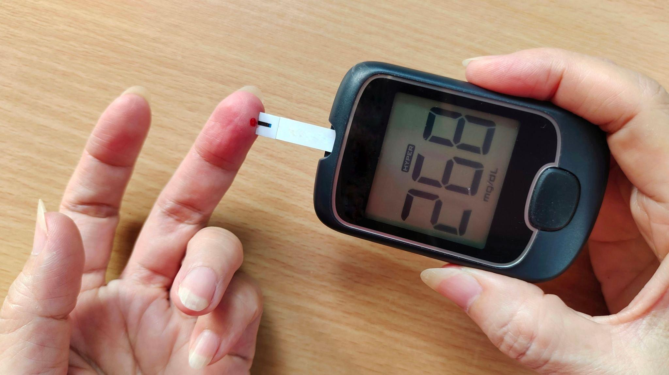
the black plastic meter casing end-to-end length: 0.09 m.
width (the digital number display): 0.04 m.
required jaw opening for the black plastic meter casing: 0.05 m.
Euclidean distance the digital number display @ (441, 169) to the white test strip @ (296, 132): 0.05 m.
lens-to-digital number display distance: 0.16 m.
